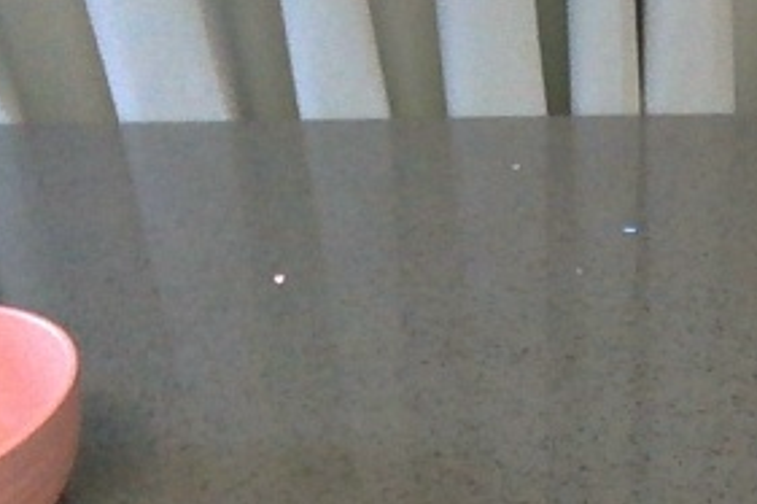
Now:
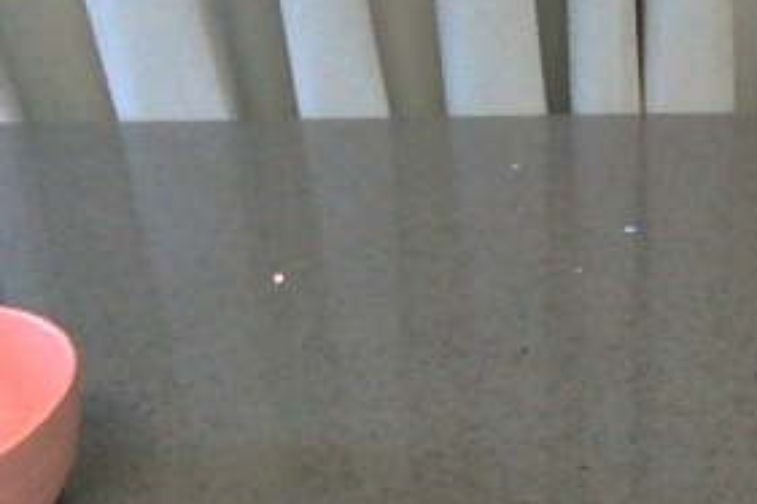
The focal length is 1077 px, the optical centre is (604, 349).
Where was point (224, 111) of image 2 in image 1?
[225, 112]
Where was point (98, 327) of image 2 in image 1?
[99, 328]
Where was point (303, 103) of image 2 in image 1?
[303, 104]
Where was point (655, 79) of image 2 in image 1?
[656, 80]
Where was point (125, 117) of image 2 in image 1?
[126, 117]
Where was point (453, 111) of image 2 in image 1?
[454, 112]
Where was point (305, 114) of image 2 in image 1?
[306, 115]
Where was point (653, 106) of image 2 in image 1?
[653, 107]
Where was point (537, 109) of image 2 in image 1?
[538, 109]
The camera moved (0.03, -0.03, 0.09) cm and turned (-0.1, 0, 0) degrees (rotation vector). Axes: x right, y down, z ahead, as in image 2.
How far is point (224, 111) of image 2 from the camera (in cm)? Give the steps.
In image 1: (225, 112)
Lens distortion: small
Corrected for the turn = (225, 112) rotated by (0.1, 0, 0) degrees = (225, 110)
Disparity in x = 225 - 224 = 1 px, too small to triangulate
Depth by eye ≈ 72.8 cm
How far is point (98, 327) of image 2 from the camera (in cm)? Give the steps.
In image 1: (99, 328)
Lens distortion: small
Corrected for the turn = (99, 328) rotated by (0.1, 0, 0) degrees = (99, 326)
Disparity in x = 99 - 98 = 1 px, too small to triangulate
Depth by eye ≈ 48.1 cm
